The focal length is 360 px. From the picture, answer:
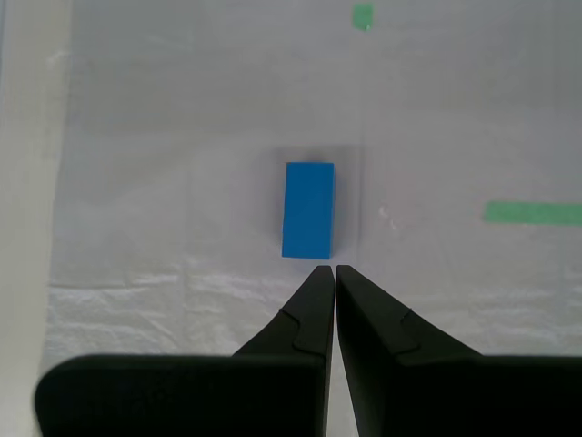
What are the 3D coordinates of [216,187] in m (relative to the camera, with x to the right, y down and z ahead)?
(-0.079, -0.034, 0.346)

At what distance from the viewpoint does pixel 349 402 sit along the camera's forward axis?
0.316m

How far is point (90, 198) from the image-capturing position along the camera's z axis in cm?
36.6

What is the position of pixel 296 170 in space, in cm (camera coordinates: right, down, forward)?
(-0.1, -4.2, 29.4)

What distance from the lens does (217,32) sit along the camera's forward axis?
1.170 ft

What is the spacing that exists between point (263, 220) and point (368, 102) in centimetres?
14.6

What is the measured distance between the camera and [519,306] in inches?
11.58

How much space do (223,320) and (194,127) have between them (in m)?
0.191

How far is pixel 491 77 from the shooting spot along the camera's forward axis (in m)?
0.308

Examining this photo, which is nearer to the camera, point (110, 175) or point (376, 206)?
point (376, 206)

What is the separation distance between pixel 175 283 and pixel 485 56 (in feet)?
1.145

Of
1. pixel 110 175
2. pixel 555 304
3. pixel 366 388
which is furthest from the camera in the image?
pixel 110 175

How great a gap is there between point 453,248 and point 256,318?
0.186 m

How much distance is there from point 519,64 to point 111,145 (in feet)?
1.287

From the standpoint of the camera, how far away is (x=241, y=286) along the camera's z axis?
336mm

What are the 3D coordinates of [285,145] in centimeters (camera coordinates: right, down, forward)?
(-1.3, -7.2, 33.7)

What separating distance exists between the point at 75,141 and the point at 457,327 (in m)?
0.415

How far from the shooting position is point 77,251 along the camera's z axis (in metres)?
0.363

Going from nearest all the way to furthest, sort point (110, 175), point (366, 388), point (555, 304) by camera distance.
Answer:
point (366, 388), point (555, 304), point (110, 175)

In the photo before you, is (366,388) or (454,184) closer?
(366,388)

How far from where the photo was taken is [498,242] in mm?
300

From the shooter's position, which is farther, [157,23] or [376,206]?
[157,23]

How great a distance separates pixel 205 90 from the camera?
0.355 meters
